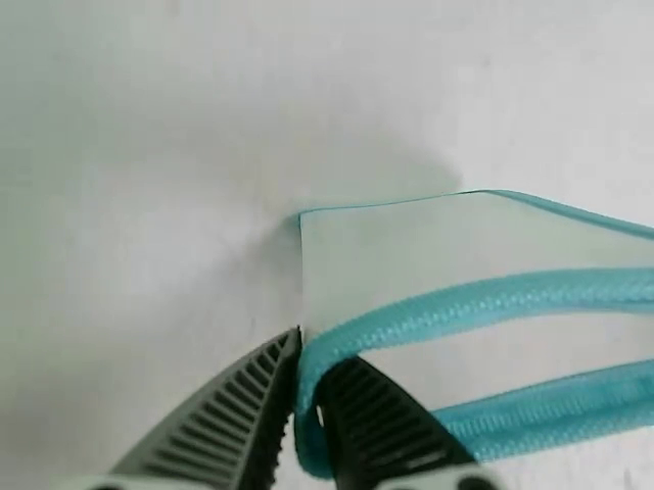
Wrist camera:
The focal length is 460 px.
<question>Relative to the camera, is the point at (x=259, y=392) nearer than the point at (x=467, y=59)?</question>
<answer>yes</answer>
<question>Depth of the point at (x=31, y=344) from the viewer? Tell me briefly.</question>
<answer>Its depth is about 10.9 inches.</answer>
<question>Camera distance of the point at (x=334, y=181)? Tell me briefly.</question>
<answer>11.6 inches.</answer>
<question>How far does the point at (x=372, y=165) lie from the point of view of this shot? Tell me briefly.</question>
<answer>Roughly 11.7 inches.</answer>
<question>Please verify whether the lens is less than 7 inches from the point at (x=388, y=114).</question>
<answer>no</answer>
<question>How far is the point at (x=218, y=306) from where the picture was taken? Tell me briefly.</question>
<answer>That's 11.2 inches.</answer>
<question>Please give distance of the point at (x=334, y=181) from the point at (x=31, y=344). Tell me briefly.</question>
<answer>I get 8.2 inches.</answer>
